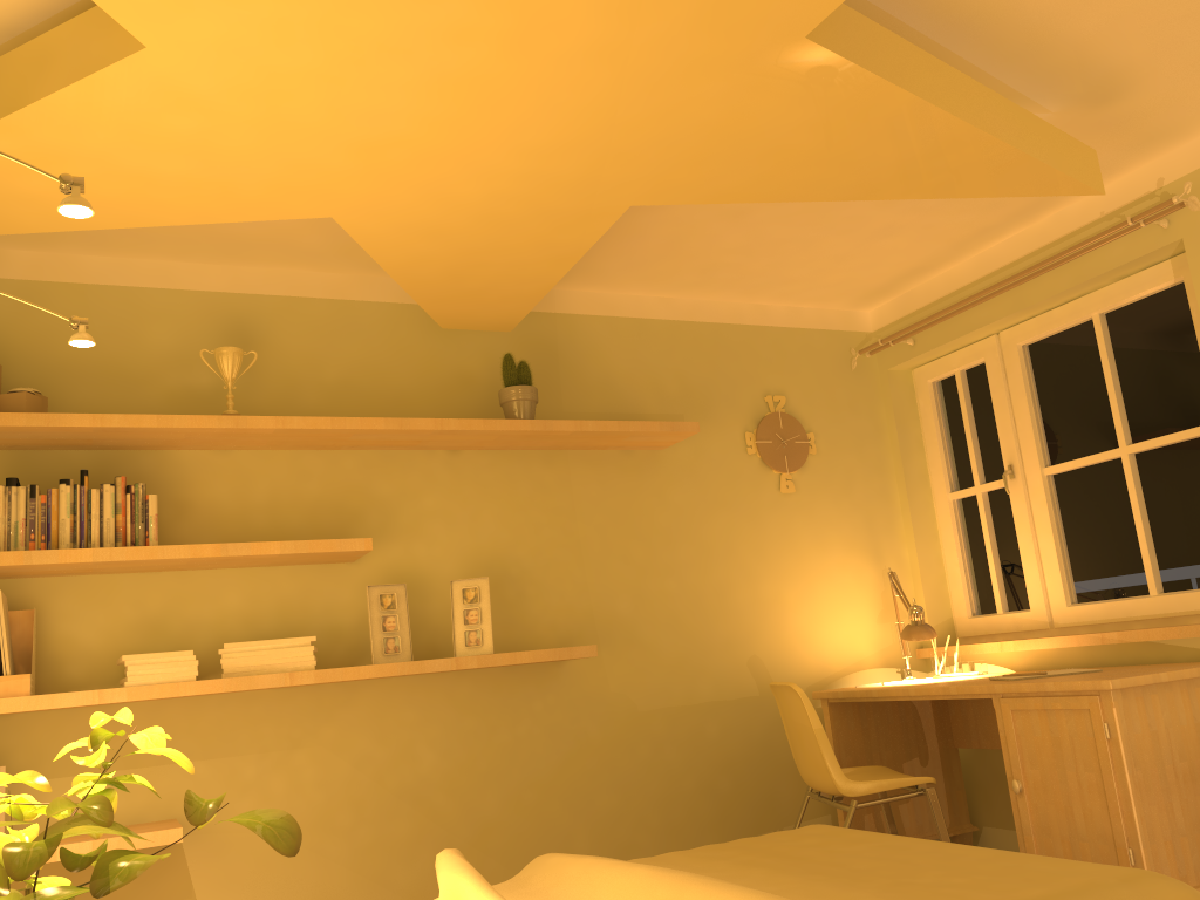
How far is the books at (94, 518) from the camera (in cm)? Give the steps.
Edges: (95, 488), (95, 548)
True size ≈ 18.1 cm
Size in the image = 548 - 488 = 60 px
Focal length ≈ 1040 px
Depth = focal length × true size / size in the image = 1040 × 18.1 / 60 = 313.7 cm
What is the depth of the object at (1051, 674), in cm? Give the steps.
Edges: (989, 679), (1101, 669)
True size ≈ 37.6 cm
Size in the image = √((1101 - 989)² + (679 - 669)²) = 112 px
Depth = focal length × true size / size in the image = 1040 × 37.6 / 112 = 349.1 cm
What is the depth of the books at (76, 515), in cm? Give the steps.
Edges: (76, 484), (76, 547)
True size ≈ 18.9 cm
Size in the image = 547 - 484 = 63 px
Depth = focal length × true size / size in the image = 1040 × 18.9 / 63 = 312.0 cm
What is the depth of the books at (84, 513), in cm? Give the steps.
Edges: (84, 469), (83, 548)
True size ≈ 23.9 cm
Size in the image = √((84 - 83)² + (548 - 469)²) = 79 px
Depth = focal length × true size / size in the image = 1040 × 23.9 / 79 = 314.6 cm
